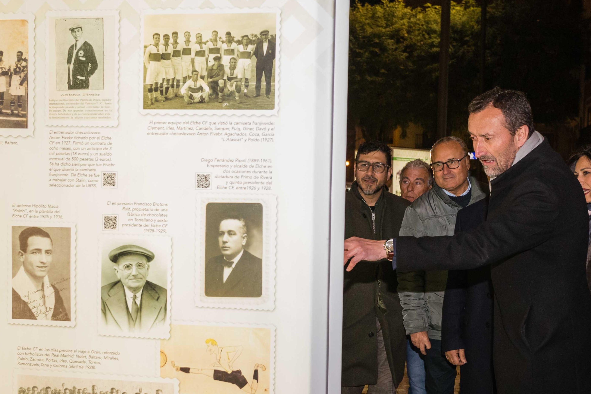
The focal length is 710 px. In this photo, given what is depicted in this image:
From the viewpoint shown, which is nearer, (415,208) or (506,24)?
(415,208)

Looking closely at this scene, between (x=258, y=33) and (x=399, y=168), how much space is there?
15.1 metres

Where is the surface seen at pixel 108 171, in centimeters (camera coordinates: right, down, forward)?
(-60, -8, 228)

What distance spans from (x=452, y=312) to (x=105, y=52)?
123 inches

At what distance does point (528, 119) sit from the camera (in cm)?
362

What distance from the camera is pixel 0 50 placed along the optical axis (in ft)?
7.60

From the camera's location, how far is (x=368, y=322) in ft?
16.3

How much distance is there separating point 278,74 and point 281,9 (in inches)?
7.7

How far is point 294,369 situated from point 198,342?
0.32 meters

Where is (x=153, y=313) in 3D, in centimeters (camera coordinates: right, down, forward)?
(-45, 37, 225)

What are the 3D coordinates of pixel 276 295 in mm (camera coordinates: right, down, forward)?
(-59, 304, 2185)

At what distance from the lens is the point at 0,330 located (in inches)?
91.7

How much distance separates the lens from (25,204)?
231cm

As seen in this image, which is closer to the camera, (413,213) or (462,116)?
(413,213)

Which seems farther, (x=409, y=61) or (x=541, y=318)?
(x=409, y=61)

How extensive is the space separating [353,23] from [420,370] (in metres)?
25.3

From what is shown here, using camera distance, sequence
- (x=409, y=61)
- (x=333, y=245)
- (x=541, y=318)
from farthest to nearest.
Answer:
(x=409, y=61), (x=541, y=318), (x=333, y=245)

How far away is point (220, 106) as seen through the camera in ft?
7.27

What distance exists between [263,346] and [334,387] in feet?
0.82

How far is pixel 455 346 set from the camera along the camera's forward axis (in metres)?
4.58

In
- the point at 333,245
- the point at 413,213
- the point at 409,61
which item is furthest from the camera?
the point at 409,61

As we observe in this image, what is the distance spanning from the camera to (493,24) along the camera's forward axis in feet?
106

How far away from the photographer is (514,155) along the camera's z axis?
3600 millimetres
